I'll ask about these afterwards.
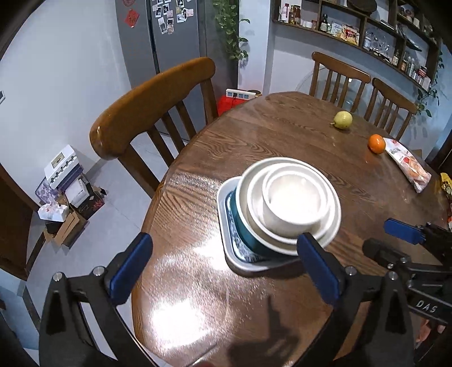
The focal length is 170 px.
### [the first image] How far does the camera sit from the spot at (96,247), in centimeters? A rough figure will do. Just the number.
91

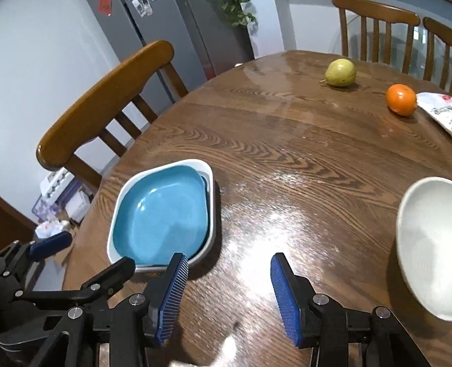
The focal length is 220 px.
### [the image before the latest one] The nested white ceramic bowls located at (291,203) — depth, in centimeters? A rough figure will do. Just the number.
18

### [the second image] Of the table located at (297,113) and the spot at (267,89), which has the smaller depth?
table located at (297,113)

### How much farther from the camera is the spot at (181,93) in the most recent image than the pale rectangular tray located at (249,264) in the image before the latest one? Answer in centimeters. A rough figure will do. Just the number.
37

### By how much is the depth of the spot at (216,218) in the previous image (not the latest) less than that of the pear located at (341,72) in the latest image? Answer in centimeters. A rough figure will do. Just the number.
6

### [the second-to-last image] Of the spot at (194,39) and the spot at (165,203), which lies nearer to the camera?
spot at (165,203)

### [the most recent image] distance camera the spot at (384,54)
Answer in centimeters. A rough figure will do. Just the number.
73

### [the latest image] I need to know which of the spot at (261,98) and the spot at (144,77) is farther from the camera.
spot at (144,77)

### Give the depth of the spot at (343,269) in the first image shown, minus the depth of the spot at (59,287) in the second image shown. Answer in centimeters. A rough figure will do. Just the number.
-96

